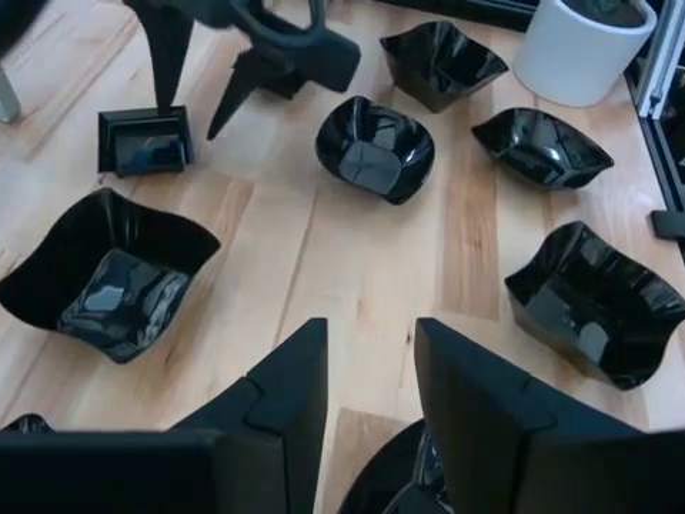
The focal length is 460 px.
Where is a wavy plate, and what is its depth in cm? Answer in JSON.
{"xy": [112, 276], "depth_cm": 27.7}
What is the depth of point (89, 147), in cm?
33.6
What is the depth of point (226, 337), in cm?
26.6
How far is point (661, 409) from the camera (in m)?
0.270
